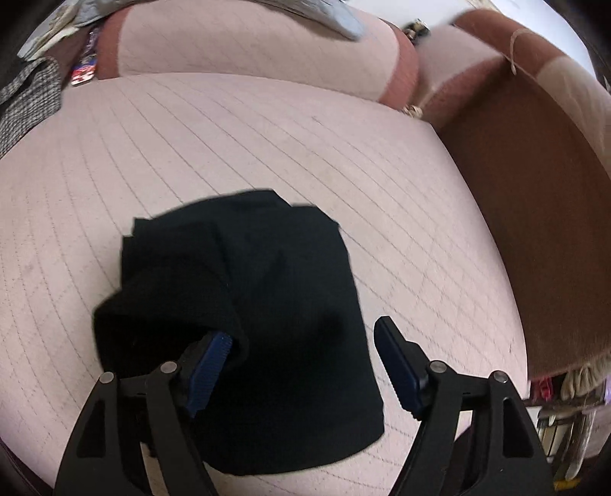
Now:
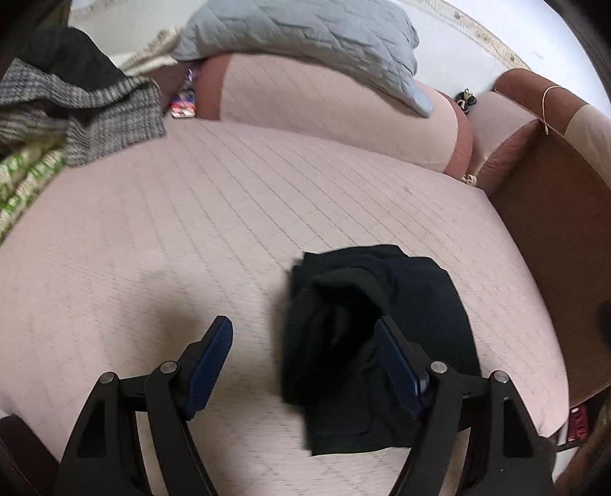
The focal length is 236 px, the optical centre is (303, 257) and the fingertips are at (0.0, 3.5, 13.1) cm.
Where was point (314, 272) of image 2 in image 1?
[143, 243]
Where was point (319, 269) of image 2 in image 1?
[150, 239]
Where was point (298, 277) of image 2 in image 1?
[126, 252]
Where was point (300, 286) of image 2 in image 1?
[127, 264]
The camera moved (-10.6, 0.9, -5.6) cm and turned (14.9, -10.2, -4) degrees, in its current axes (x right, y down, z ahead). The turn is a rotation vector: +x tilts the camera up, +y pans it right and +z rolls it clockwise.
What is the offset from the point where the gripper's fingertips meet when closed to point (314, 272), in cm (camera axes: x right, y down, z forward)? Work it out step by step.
In image 1: (143, 243)
Lens distortion: too large to triangulate
Depth ≈ 22.8 cm
Right of the camera = (x − centre x) × depth ÷ focal length = (314 − 303) × 22.8 ÷ 236 = 1.1 cm
Down from the camera = (y − centre y) × depth ÷ focal length = (272 − 257) × 22.8 ÷ 236 = 1.4 cm
Offset = (right, down, depth) − fingertips = (1.1, 1.4, 22.8) − (0.0, 3.5, 13.1) = (1.1, -2.1, 9.7) cm
Between the fingers? no
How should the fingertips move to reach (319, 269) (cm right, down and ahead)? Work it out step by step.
In image 1: (150, 239)
Lens distortion: too large to triangulate
Depth ≈ 23.1 cm
Right of the camera = (x − centre x) × depth ÷ focal length = (319 − 303) × 23.1 ÷ 236 = 1.6 cm
Down from the camera = (y − centre y) × depth ÷ focal length = (269 − 257) × 23.1 ÷ 236 = 1.2 cm
Offset = (right, down, depth) − fingertips = (1.6, 1.2, 23.1) − (0.0, 3.5, 13.1) = (1.6, -2.3, 10.0) cm
Between the fingers? no
